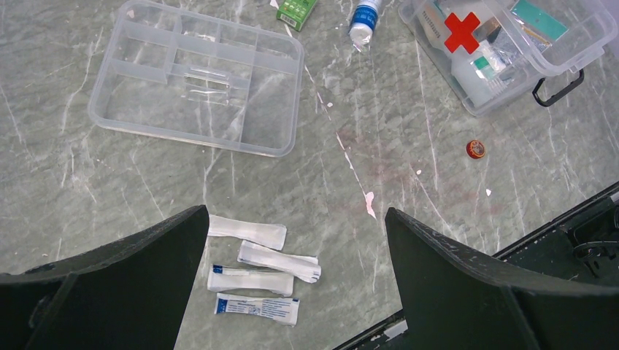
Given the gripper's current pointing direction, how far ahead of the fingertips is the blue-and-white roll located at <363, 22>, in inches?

~13.2 inches

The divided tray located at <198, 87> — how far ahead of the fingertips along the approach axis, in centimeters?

~22.6 centimeters

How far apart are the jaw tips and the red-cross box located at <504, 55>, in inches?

~14.5 inches

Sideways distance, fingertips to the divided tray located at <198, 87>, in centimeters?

12.3 centimeters left

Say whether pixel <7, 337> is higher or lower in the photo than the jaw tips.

lower

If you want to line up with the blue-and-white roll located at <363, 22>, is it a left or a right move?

right

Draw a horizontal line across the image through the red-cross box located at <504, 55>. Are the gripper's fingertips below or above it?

below

